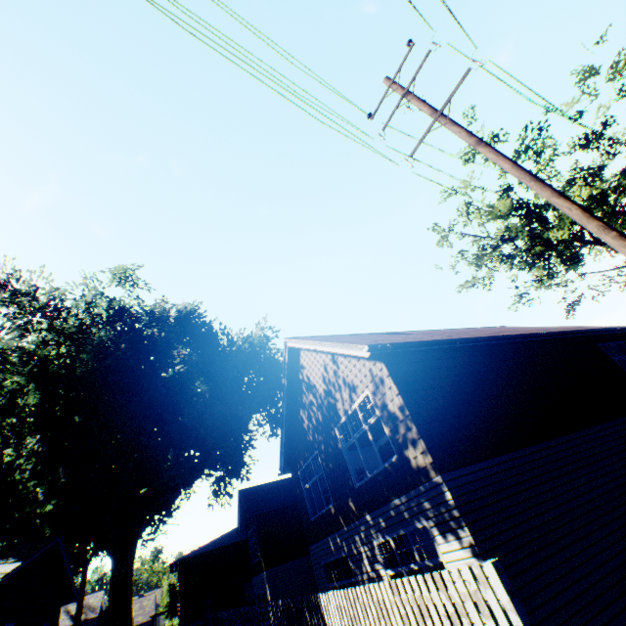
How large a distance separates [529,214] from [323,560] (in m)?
24.8

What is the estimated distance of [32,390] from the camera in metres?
22.2

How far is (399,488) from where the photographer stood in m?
8.30

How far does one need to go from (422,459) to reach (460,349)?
4233mm

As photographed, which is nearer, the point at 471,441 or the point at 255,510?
the point at 471,441

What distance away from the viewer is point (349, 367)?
34.4ft

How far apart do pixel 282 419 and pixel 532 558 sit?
10.9 meters

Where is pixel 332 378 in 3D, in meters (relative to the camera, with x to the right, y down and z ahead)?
(0.71, 2.42, 11.66)

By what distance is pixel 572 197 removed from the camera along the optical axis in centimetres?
1838

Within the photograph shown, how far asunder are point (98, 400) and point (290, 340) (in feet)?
63.7

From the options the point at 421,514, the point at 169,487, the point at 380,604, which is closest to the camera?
the point at 380,604

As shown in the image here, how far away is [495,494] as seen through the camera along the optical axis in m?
7.13

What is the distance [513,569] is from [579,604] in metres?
1.40

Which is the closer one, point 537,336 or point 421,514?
point 421,514

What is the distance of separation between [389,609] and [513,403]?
22.4ft

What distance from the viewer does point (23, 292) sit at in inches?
912

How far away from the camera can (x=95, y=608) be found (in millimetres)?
63594

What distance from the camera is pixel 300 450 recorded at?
1463 centimetres

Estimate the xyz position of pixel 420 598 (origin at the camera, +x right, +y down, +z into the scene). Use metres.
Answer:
(1.44, 3.85, 4.22)

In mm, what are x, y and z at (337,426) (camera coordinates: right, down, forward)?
(900, 4113, 11297)

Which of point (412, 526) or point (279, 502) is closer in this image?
point (412, 526)

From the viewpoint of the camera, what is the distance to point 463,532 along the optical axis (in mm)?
6500

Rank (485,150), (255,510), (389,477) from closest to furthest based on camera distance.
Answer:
(485,150)
(389,477)
(255,510)
